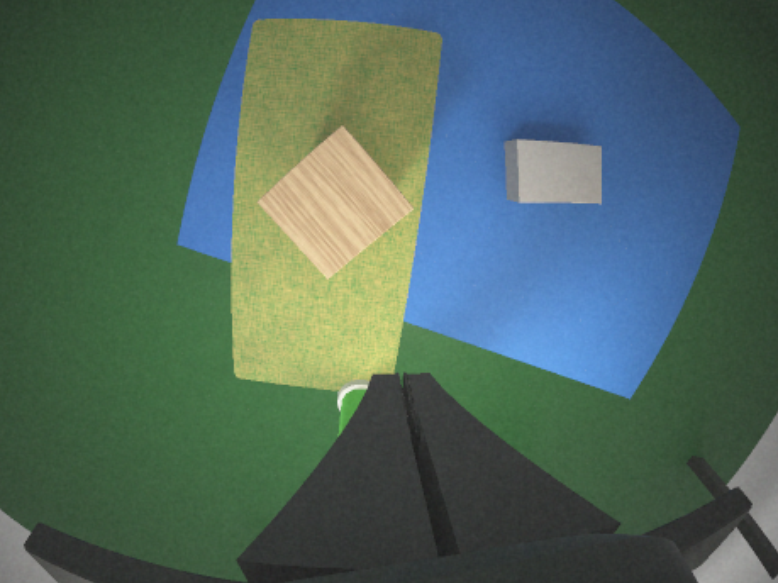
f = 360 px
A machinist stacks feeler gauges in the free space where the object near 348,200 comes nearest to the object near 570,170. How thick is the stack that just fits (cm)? 19.7 centimeters.
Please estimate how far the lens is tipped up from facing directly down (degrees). 19 degrees.
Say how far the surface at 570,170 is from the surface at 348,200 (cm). 40.8 centimeters.
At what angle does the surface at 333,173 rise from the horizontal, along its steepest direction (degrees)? 0 degrees.
